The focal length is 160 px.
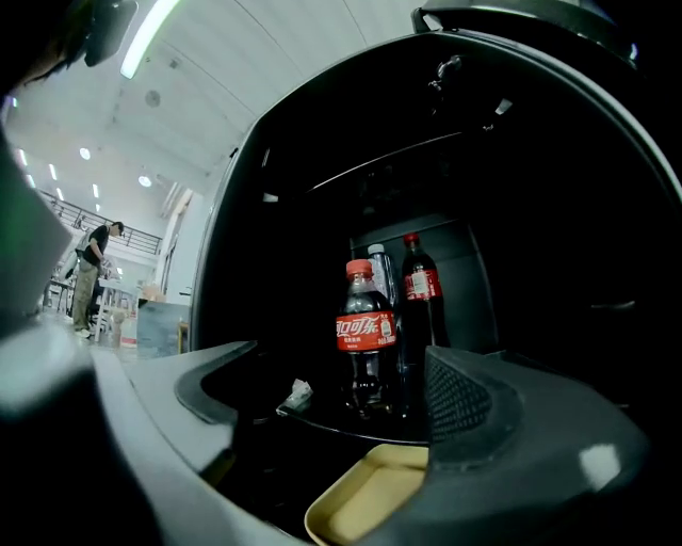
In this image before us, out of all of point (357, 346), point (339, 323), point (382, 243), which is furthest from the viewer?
point (382, 243)

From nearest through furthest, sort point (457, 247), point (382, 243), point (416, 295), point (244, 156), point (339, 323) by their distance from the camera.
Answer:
point (339, 323), point (244, 156), point (416, 295), point (457, 247), point (382, 243)

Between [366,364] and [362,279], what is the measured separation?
3.43 inches

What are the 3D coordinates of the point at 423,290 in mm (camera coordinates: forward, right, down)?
(246, 142, 39)

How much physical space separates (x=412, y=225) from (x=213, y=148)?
9.313 feet

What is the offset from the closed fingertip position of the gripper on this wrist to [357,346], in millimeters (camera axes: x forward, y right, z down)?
(32, 25, 20)

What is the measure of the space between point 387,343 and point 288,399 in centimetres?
13.3

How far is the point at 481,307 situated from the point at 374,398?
0.274 metres

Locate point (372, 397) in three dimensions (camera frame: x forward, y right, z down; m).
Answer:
(0.125, 0.032, 0.123)

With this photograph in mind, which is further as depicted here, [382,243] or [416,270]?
[382,243]

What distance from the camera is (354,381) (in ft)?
0.446

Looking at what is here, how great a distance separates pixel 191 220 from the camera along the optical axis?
1830mm

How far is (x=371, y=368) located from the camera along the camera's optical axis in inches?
5.30

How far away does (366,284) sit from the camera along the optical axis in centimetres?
17.4

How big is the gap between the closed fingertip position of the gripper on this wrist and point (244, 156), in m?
0.257

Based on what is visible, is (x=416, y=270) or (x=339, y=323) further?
(x=416, y=270)

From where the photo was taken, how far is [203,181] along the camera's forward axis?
203.9cm

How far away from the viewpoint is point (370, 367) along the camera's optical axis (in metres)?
0.135

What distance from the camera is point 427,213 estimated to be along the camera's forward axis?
339 millimetres

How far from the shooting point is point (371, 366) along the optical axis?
13.5cm

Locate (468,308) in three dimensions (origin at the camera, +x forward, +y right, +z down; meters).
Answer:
(0.258, 0.254, 0.082)

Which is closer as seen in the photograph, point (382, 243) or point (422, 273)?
point (422, 273)

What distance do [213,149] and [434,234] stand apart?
290.1 cm

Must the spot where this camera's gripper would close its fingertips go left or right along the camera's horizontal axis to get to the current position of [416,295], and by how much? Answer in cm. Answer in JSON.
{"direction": "right", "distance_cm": 13.8}

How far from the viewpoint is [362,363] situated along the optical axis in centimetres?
13.7

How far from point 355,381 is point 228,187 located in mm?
254
